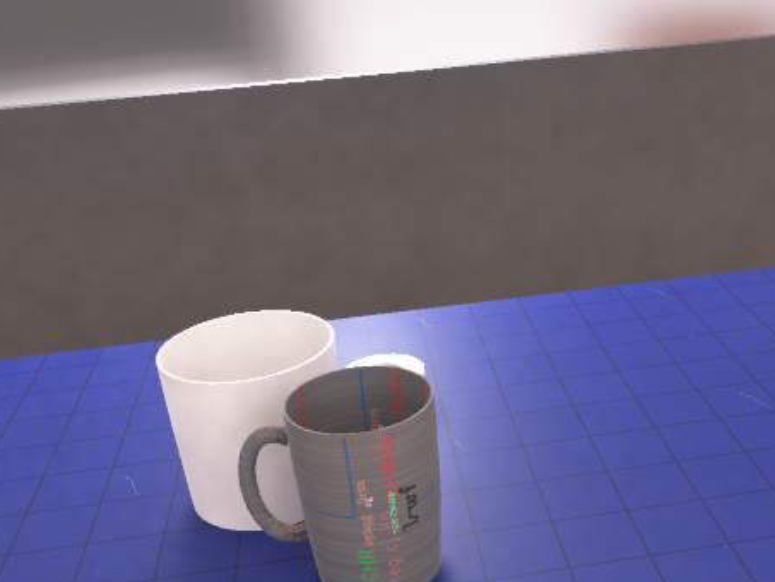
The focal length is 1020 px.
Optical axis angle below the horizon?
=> ~21°
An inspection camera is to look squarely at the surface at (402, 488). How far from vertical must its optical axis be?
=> ~88°
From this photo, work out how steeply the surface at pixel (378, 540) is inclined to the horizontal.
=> ~87°
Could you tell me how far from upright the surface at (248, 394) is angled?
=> ~1°
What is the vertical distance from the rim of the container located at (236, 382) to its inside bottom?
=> ~101 mm
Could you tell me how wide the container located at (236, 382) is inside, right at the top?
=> ~107 mm
